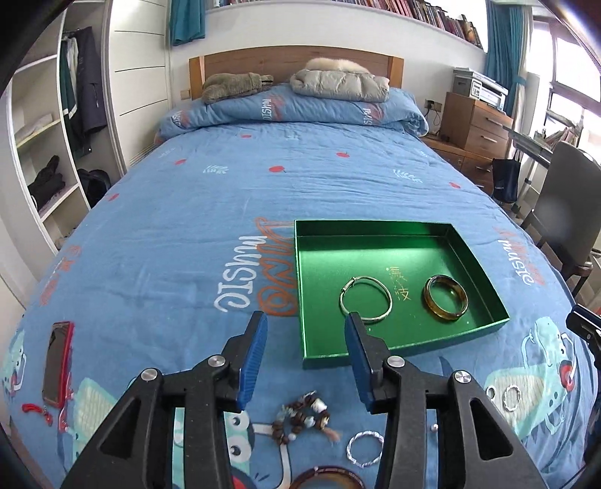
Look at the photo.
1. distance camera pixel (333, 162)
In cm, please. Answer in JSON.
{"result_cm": 64.5}
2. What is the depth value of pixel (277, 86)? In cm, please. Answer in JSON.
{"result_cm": 108.3}
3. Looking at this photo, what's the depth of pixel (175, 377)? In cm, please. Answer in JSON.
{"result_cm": 6.7}
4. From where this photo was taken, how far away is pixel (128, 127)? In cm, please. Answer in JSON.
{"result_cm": 91.9}
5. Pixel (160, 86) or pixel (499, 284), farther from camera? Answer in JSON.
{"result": "pixel (160, 86)"}
